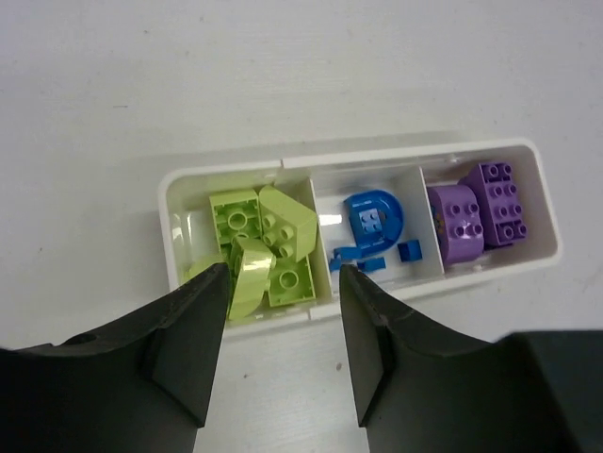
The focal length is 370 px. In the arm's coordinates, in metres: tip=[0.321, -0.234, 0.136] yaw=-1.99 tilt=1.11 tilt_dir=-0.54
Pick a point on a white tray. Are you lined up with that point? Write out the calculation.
White tray: at (358, 156)
Spot straight below the gripper: (261, 285)
Gap right in the picture ≈ 0.058 m
Gap up in the picture ≈ 0.083 m
Picture right, in the arm's axes = (cos(yaw), sin(yaw)) = (cos(-1.99), sin(-1.99)) = (-0.407, -0.913)
Picture up, in the arm's axes = (-sin(yaw), cos(yaw)) = (0.913, -0.407)
Move = gap right * picture right + gap up * picture up = 0.058 * (-0.407, -0.913) + 0.083 * (0.913, -0.407) = (0.052, -0.087) m
Goal = tip + move = (0.321, -0.234) + (0.052, -0.087) = (0.373, -0.321) m
Length of the move = sqrt(0.052^2 + (-0.087)^2) = 0.101 m
Lined up (within 0.02 m)? 0.101 >= 0.02, so no
